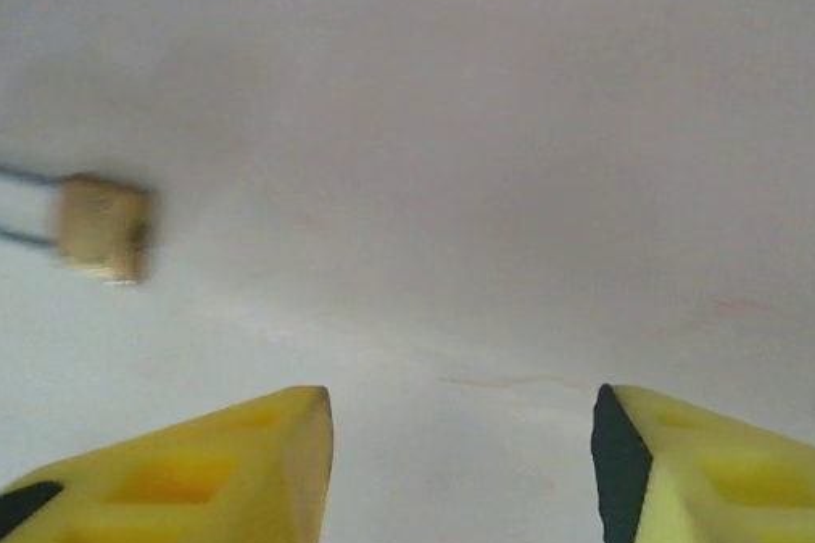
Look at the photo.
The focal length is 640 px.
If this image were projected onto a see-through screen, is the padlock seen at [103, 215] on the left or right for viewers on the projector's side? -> left
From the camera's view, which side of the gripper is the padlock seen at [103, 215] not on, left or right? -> right
